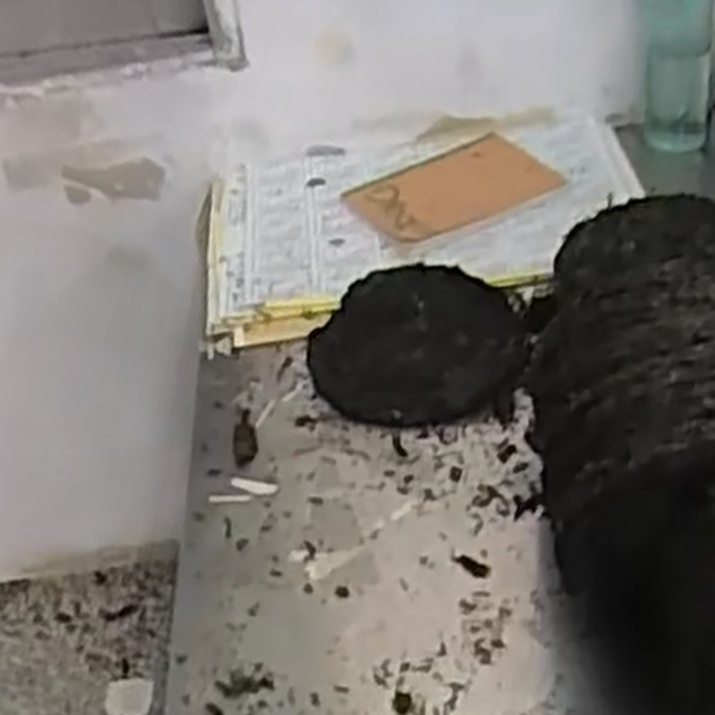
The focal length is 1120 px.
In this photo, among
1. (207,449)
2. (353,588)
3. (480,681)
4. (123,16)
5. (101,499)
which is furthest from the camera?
(101,499)

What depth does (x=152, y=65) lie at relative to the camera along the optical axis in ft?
4.028

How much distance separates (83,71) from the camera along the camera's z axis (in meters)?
1.230

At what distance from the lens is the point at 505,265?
3.710 ft

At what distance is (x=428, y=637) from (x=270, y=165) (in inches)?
25.91

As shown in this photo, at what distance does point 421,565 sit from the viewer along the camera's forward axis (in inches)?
33.29

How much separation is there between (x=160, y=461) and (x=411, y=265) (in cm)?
55.1

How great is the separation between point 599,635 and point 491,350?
30.0 cm

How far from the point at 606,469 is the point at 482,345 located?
1.183ft

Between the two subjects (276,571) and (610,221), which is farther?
(610,221)

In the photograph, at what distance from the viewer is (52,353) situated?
1.363 metres

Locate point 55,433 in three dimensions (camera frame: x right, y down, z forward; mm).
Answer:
(-387, 98, 1467)

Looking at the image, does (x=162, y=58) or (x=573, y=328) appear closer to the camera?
(x=573, y=328)

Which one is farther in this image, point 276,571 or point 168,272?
point 168,272

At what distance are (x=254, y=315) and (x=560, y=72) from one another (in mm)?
478

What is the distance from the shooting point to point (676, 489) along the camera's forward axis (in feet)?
2.137

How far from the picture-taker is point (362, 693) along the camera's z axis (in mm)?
763

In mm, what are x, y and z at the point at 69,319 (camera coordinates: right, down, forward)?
(-339, -46, 1347)

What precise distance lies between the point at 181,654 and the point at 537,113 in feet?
2.623

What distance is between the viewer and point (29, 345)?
1.364m

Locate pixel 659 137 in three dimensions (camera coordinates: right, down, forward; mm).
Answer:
(363, -265, 1328)

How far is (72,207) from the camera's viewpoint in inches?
51.82

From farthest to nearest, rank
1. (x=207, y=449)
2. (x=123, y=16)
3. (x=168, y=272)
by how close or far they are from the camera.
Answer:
(x=168, y=272), (x=123, y=16), (x=207, y=449)
